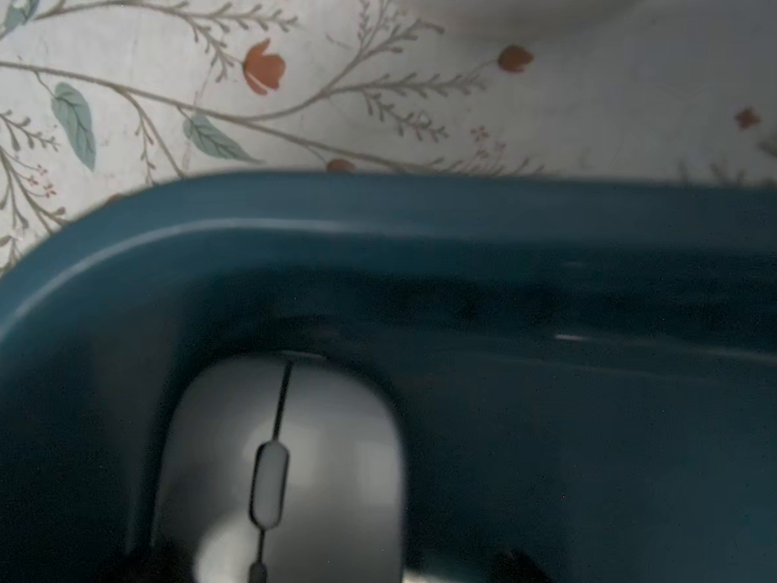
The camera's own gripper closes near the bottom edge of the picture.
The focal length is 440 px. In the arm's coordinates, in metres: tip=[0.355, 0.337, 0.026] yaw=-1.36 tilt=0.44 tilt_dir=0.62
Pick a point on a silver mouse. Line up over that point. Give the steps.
Silver mouse: at (279, 516)
Where the gripper would land: (335, 575)
Offset right in the image ≈ -0.010 m
Offset up in the image ≈ 0.015 m
Image right, in the arm's axes = (cos(yaw), sin(yaw)) = (cos(-1.36), sin(-1.36)) = (0.209, -0.978)
Image up, in the arm's axes = (-sin(yaw), cos(yaw)) = (0.978, 0.209)
Move = offset right × image right + offset up × image up = -0.010 × (0.209, -0.978) + 0.015 × (0.978, 0.209) = (0.013, 0.013) m
Goal = tip + move = (0.355, 0.337) + (0.013, 0.013) = (0.368, 0.350) m
Distance to move = √(0.013² + 0.013²) = 0.018 m
Lined up before moving (within 0.02 m)? 0.018 < 0.02, so yes
